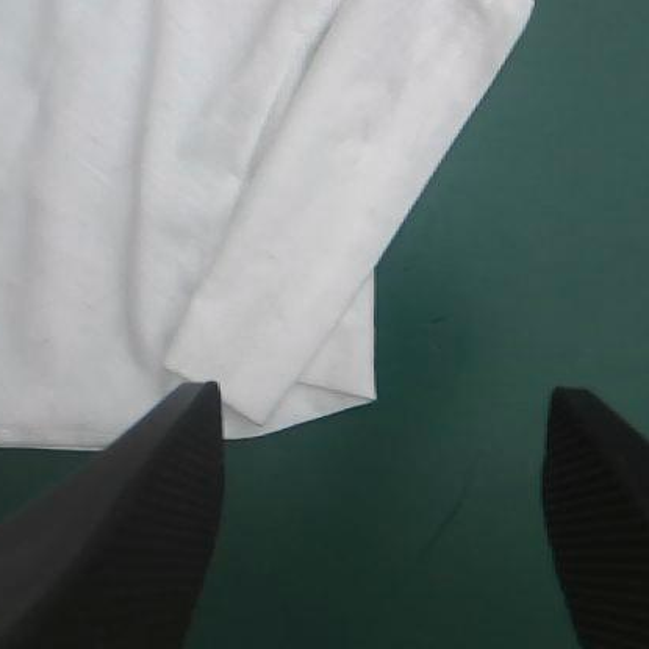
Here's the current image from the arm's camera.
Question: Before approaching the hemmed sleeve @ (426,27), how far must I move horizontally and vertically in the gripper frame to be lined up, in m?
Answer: right by 0.017, up by 0.043

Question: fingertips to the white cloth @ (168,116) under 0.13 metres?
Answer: No.

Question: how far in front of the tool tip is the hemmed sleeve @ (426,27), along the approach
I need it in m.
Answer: 0.208

